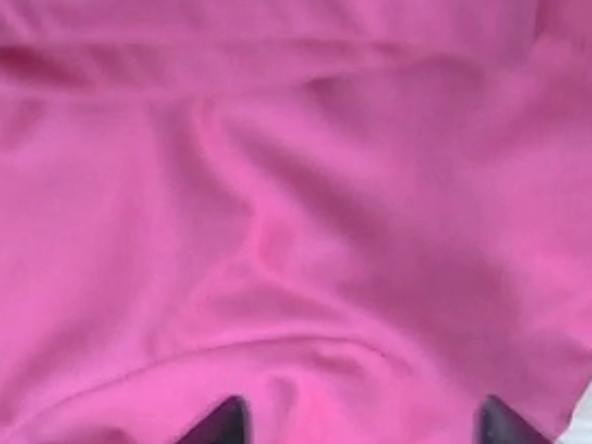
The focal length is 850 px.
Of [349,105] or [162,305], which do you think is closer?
[349,105]

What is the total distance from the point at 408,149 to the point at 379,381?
0.236ft

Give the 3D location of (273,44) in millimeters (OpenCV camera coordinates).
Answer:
(-5, -41, 203)

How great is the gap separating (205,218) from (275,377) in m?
0.05

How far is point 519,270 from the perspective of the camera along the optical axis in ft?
0.70

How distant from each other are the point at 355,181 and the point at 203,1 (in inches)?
2.21

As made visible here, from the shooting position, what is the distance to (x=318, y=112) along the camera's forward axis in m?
0.21

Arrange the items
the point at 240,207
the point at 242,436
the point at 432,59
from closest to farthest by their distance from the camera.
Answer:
the point at 242,436 < the point at 432,59 < the point at 240,207

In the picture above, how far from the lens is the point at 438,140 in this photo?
0.21 metres

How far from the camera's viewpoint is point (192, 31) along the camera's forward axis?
0.650 ft

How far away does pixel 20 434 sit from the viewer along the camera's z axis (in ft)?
0.84

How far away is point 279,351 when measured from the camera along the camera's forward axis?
24.2 centimetres

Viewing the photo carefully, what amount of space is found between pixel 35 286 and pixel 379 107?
0.356ft

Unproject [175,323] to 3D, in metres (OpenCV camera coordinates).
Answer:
(-0.034, 0.029, 0.242)

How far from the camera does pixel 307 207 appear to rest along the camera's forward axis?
0.22 metres

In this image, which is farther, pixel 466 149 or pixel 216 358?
pixel 216 358

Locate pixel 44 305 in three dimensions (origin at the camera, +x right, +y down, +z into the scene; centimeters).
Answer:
(-7.0, 2.4, 24.2)

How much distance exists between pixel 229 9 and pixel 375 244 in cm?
6.8

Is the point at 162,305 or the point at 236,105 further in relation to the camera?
the point at 162,305

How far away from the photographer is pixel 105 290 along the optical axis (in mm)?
241

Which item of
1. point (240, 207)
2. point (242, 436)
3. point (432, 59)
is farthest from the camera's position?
point (240, 207)

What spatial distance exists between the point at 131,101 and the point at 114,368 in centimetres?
7.8

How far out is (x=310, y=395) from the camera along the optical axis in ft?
0.81
